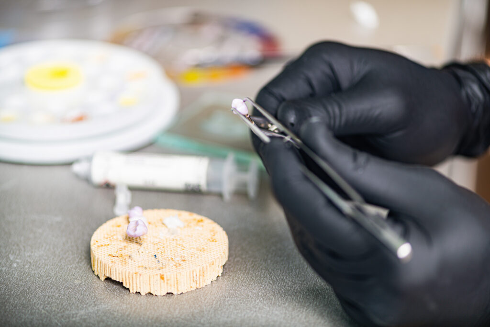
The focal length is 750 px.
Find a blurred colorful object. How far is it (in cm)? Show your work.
Pixel: (198, 42)
Edges: (115, 32), (278, 53)
Size in pixels = sqrt((278 - 115)^2 + (53 - 32)^2) = 164 px
Actual size ≈ 16.8 cm
Depth = focal length * actual size / size in pixels = 750 * 16.8 / 164 = 76.8 cm
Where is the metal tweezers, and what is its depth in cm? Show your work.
Pixel: (341, 203)
Edges: (244, 100), (410, 258)
Size in pixels = sqrt((410 - 244)^2 + (258 - 100)^2) = 229 px
Actual size ≈ 11.7 cm
Depth = focal length * actual size / size in pixels = 750 * 11.7 / 229 = 38.3 cm
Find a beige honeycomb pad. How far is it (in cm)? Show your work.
Pixel: (161, 253)
Edges: (90, 254), (227, 251)
Size in pixels = sqrt((227 - 90)^2 + (254 - 251)^2) = 137 px
Actual size ≈ 8.0 cm
Depth = focal length * actual size / size in pixels = 750 * 8.0 / 137 = 43.8 cm
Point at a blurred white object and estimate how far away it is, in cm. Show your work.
Pixel: (170, 174)
Edges: (72, 166), (258, 179)
Size in pixels = sqrt((258 - 72)^2 + (179 - 166)^2) = 186 px
Actual size ≈ 13.4 cm
Depth = focal length * actual size / size in pixels = 750 * 13.4 / 186 = 54.0 cm
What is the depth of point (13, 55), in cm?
63.9
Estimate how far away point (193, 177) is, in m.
0.532
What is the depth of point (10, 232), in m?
0.486
